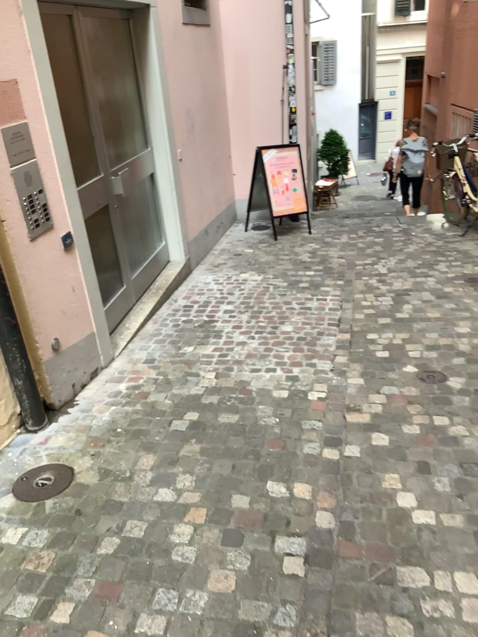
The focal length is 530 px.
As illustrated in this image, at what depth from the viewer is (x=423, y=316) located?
4.04 m

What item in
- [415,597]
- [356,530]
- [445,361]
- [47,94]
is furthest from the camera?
[445,361]

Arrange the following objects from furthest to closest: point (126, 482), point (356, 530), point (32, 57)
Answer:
point (32, 57)
point (126, 482)
point (356, 530)

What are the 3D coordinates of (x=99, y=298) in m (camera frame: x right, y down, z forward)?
(-1.01, -0.09, 3.90)

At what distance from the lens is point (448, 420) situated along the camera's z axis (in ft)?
8.75

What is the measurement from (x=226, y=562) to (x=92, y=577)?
47cm

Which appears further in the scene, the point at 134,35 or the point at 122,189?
the point at 134,35

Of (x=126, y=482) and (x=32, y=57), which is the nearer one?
(x=126, y=482)

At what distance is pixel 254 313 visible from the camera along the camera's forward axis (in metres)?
4.38

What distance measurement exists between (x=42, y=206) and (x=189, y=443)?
4.83 feet

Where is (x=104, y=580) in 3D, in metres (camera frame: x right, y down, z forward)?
(-0.46, 0.92, 1.83)

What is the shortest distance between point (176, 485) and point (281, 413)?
78 cm

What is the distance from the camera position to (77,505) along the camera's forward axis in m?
2.20

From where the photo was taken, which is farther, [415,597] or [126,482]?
[126,482]

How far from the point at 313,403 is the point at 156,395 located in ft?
2.99

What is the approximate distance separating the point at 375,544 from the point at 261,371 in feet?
5.13

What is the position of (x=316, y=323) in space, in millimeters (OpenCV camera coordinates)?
(599, 91, 4082)

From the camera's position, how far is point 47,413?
290 cm

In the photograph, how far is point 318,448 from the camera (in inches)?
99.4

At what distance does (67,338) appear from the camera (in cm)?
313

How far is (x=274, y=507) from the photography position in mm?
2141

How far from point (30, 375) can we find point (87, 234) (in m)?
1.31

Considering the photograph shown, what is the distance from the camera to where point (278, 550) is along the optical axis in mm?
1925
